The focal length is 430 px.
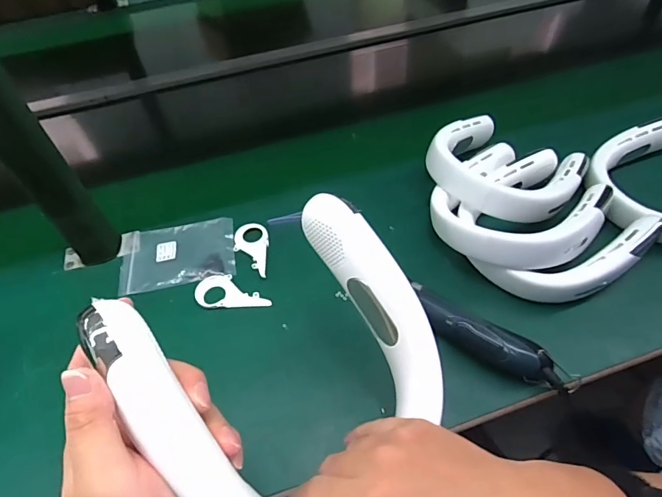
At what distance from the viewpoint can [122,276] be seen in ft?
1.851

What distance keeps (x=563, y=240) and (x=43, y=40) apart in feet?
4.449

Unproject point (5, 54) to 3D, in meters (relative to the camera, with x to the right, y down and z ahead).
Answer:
(-0.837, -0.498, 1.093)

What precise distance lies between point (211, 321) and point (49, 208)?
232 mm

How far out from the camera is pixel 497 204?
0.521 m

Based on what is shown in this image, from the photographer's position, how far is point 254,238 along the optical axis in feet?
1.922

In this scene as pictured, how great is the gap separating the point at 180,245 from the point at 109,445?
41.5cm

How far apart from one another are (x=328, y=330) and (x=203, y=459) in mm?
277

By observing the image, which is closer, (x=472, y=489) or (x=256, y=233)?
(x=472, y=489)

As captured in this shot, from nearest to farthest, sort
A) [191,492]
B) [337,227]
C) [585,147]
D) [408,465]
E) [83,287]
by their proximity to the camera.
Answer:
[191,492] < [408,465] < [337,227] < [83,287] < [585,147]

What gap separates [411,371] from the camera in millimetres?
310

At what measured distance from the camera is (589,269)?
1.607ft

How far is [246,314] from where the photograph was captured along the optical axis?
1.689 feet

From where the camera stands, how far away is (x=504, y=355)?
0.434 metres

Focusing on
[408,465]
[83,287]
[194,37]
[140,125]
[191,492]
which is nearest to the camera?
[191,492]

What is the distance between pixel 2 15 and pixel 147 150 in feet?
1.660

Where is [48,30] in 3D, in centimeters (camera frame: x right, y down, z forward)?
(-77.3, -59.6, 116.6)

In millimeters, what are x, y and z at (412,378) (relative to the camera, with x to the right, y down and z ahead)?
(59, 94, 309)

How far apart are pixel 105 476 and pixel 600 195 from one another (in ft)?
1.861

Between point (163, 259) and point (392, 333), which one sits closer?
point (392, 333)

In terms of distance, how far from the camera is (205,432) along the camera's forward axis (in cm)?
22.3

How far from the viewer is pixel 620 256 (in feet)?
1.590

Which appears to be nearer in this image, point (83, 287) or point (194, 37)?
point (83, 287)
